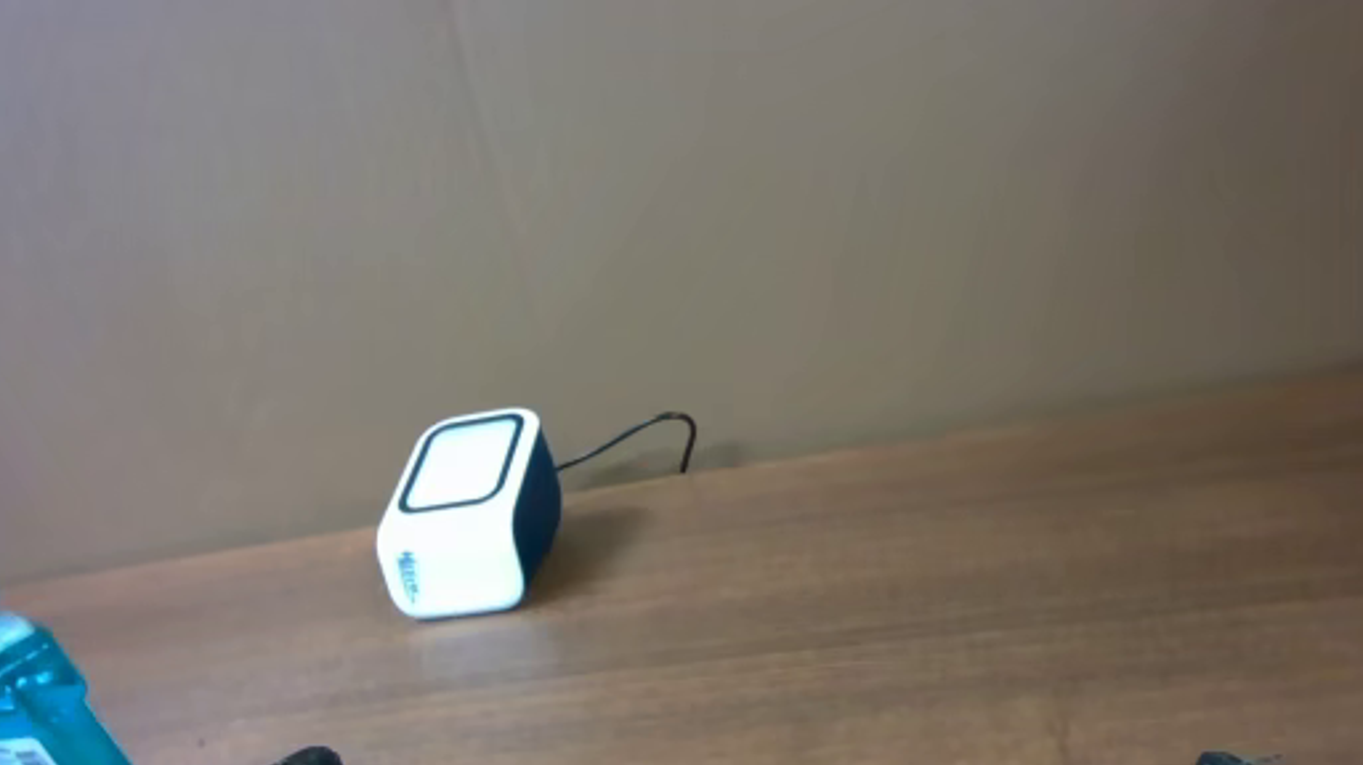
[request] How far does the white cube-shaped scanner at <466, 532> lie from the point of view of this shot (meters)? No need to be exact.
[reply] 0.50
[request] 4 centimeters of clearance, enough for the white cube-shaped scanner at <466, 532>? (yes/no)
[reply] No.
